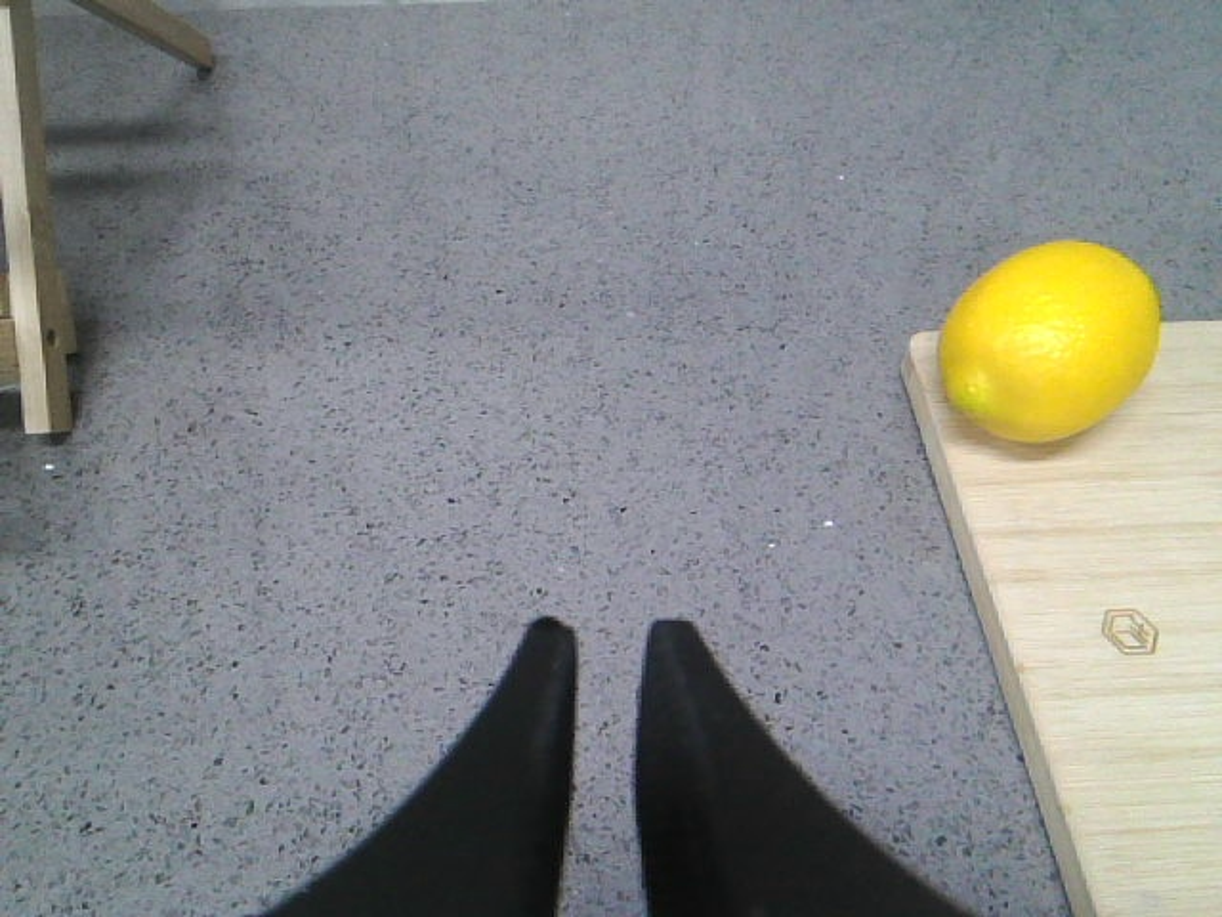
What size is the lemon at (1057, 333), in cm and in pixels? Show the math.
True size: about 7.7 cm
Edges: (966, 414), (1137, 264)
Apparent size = sqrt((1137 - 966)^2 + (414 - 264)^2) = 227 px
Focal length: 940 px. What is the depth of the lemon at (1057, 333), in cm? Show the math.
Distance = focal length * true size / apparent size = 940 * 7.7 / 227 = 31.9 cm
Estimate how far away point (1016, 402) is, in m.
0.32
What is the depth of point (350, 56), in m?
0.57
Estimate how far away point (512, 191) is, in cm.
48.6
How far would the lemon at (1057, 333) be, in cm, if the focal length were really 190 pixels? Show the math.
Distance = focal length * true size / apparent size = 190 * 7.7 / 227 = 6.4 cm
